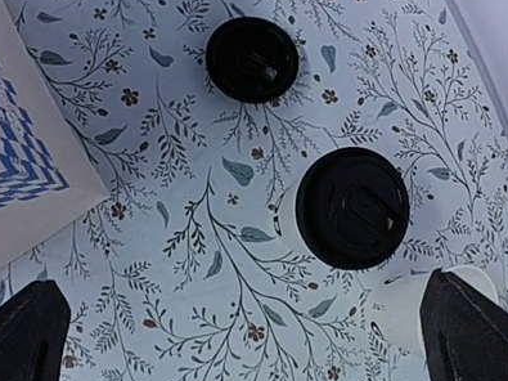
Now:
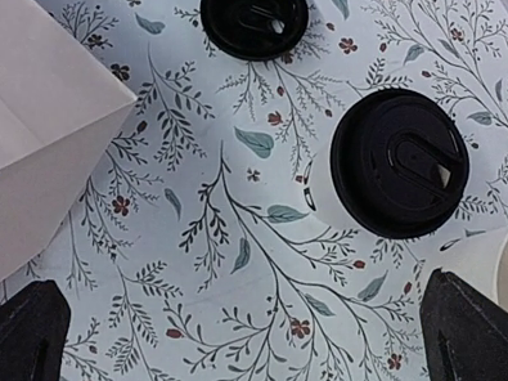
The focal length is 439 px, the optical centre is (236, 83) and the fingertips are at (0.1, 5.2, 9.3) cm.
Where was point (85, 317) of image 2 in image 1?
[76, 301]
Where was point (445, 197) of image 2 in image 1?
[385, 241]
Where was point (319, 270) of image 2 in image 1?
[278, 286]
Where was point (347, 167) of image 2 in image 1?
[309, 207]
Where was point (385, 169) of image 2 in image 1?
[338, 212]
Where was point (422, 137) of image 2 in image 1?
[373, 191]
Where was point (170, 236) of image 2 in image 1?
[156, 241]
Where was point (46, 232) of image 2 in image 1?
[55, 226]
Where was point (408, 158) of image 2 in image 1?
[359, 206]
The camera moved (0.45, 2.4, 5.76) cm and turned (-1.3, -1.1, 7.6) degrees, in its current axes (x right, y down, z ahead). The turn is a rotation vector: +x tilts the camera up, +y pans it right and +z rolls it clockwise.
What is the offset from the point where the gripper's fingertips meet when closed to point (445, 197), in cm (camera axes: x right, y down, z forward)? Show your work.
Match in image 1: (385, 241)
Lens distortion: too large to triangulate
Depth by eye ≈ 21.7 cm
Right of the camera ≈ 11.5 cm
Down from the camera ≈ 6.3 cm
From the fingertips = (right, down, depth) - fingertips = (11.5, 6.3, 21.7) - (0.1, 5.2, 9.3) = (11.4, 1.1, 12.4) cm
Between the fingers? no
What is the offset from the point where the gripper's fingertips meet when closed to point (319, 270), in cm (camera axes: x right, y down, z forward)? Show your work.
Match in image 1: (278, 286)
Lens distortion: too large to triangulate
Depth by eye ≈ 31.1 cm
Right of the camera ≈ 6.4 cm
Down from the camera ≈ 14.3 cm
From the fingertips = (right, down, depth) - fingertips = (6.4, 14.3, 31.1) - (0.1, 5.2, 9.3) = (6.3, 9.1, 21.8) cm
Between the fingers? no
